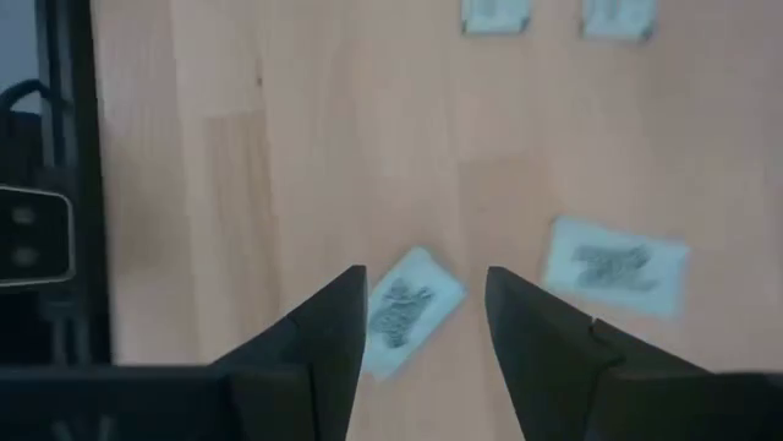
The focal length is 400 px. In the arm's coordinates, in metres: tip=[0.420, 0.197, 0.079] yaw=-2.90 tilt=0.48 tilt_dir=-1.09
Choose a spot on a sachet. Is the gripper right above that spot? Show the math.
Sachet: pixel (410, 305)
Where the gripper would land: (432, 275)
Gap right in the image ≈ -0.011 m
Gap up in the image ≈ -0.015 m
Image right, in the arm's axes = (cos(yaw), sin(yaw)) = (cos(-2.90), sin(-2.90)) = (-0.971, -0.239)
Image up, in the arm's axes = (-sin(yaw), cos(yaw)) = (0.239, -0.971)
Move = gap right · image right + gap up · image up = -0.011 · (-0.971, -0.239) + (-0.015) · (0.239, -0.971) = (0.007, 0.017) m
Target = tip + move = (0.420, 0.197) + (0.007, 0.017) = (0.427, 0.214) m
Length of the move = √(0.007² + 0.017²) = 0.018 m
Lined up (within 0.02 m)? 0.018 < 0.02, so yes
